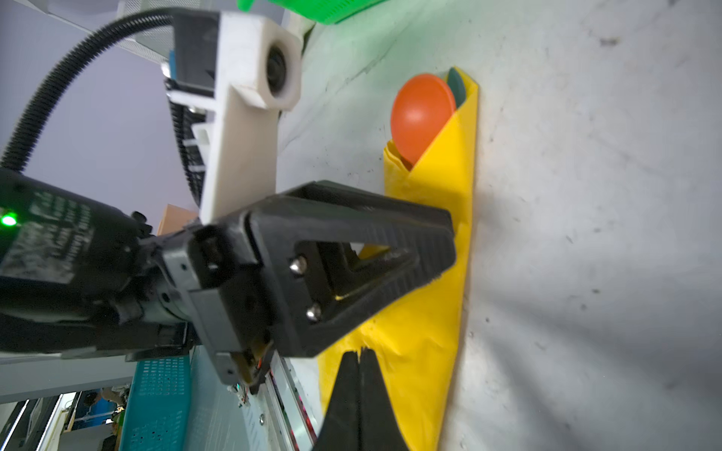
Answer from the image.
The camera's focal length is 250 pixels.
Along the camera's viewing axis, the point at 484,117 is 13 cm out.
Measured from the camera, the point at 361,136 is 21 cm away.
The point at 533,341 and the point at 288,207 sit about 11 cm from each other.
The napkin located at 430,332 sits 12 cm from the camera.
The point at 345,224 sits 10 cm from the camera.
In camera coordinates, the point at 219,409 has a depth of 40 cm.
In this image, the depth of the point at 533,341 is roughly 10 cm.
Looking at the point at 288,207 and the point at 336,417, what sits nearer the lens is the point at 336,417.
